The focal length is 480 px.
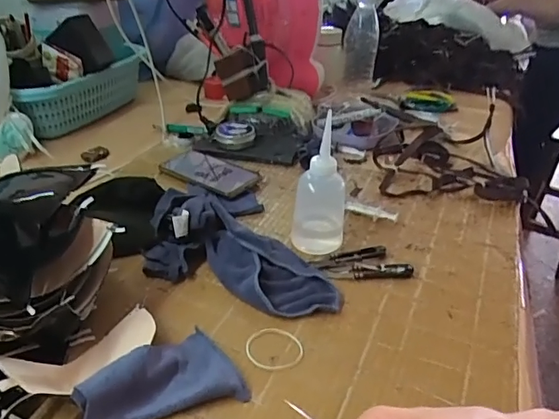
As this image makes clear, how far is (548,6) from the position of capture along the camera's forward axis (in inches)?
56.20

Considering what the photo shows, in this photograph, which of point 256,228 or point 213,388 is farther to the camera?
point 256,228

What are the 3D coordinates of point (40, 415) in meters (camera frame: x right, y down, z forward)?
(-0.211, 0.182, 0.396)

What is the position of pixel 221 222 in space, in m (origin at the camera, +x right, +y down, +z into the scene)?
(-0.073, 0.016, 0.597)

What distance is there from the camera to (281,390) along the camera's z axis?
1.436ft

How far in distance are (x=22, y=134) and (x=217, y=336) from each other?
1.770 feet

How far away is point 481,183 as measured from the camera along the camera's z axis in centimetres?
75.8

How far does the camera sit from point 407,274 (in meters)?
0.576

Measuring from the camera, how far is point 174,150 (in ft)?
2.875

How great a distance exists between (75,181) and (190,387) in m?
0.229

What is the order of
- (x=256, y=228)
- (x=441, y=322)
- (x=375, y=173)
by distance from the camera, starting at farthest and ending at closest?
(x=375, y=173)
(x=256, y=228)
(x=441, y=322)

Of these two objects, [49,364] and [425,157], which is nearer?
[49,364]

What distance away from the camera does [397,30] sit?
4.189 ft

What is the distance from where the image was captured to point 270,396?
428 millimetres

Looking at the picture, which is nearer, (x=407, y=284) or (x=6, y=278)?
(x=6, y=278)

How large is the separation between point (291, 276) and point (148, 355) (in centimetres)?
20.2

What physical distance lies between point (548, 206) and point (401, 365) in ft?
7.421

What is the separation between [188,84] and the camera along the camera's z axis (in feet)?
3.871

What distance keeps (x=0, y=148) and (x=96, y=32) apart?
30.8 cm

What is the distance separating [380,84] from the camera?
1178 mm

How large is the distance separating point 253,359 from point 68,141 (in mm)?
598

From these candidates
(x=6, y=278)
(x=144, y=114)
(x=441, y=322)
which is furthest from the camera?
(x=144, y=114)

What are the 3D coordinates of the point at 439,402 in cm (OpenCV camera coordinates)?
(13.8, 16.8, 42.3)
